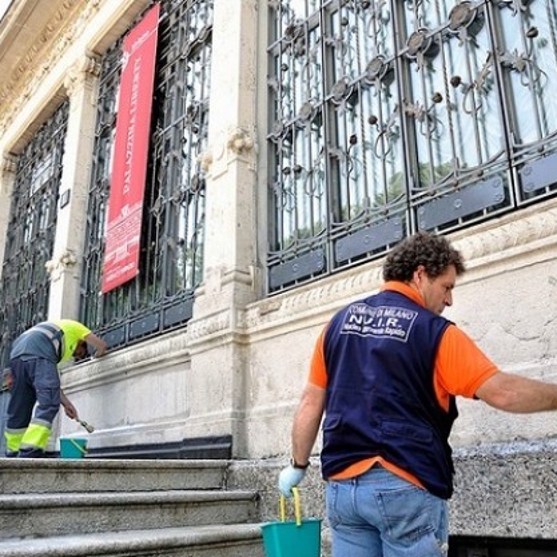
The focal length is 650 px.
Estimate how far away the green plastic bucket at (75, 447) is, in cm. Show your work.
Edge pixels: (59, 447), (86, 447)
True size ≈ 22.3 cm
Size in the image = 86 - 59 = 27 px
Depth = focal length * true size / size in the image = 650 * 22.3 / 27 = 536.9 cm
